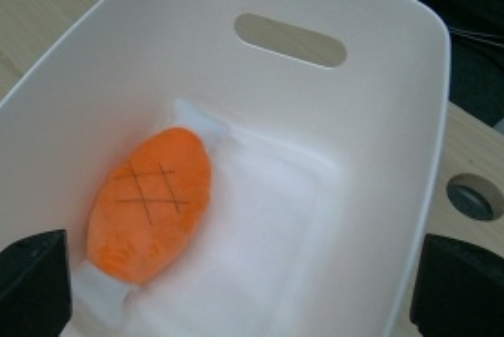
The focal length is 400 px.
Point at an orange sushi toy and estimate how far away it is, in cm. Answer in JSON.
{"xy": [150, 203], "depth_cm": 26.9}
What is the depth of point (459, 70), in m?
1.47
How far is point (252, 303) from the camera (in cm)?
28.8
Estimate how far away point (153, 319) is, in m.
0.28
